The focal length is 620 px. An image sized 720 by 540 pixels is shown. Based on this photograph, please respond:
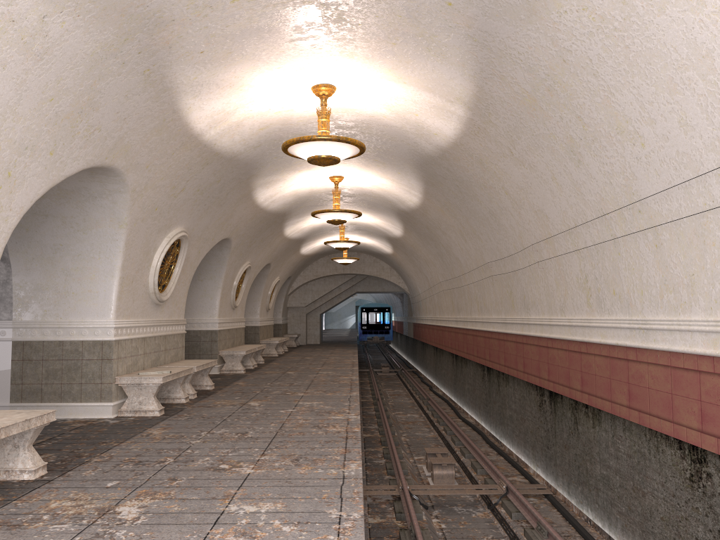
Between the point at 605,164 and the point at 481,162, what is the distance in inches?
110

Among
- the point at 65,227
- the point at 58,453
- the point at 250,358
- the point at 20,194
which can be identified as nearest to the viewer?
the point at 20,194

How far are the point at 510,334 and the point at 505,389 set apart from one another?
49.9 inches

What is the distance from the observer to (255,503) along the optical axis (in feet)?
13.9

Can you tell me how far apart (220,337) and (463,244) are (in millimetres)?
5914

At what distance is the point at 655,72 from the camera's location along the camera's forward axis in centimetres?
407

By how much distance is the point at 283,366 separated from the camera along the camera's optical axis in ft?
51.8

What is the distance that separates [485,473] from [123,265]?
5776mm

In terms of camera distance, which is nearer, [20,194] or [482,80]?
[20,194]

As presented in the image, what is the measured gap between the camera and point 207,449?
594 cm

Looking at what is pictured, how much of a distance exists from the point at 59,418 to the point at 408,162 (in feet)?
20.5

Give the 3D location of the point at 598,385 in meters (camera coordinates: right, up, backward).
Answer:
(2.46, -1.20, -6.44)

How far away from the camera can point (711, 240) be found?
13.9 ft

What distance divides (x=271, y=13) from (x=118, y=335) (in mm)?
4647

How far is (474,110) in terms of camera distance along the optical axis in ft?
22.4

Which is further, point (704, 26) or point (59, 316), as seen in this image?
point (59, 316)

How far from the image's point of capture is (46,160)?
5.45m

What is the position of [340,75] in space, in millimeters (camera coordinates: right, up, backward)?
(-221, 2222, -7127)

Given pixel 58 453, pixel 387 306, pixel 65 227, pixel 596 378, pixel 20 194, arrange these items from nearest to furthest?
pixel 20 194
pixel 58 453
pixel 596 378
pixel 65 227
pixel 387 306

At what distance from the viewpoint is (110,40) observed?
4.98 m

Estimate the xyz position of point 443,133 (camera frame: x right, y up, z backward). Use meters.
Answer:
(1.07, 1.76, -8.04)

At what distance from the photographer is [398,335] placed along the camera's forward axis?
38619 mm

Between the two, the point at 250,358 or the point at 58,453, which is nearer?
the point at 58,453
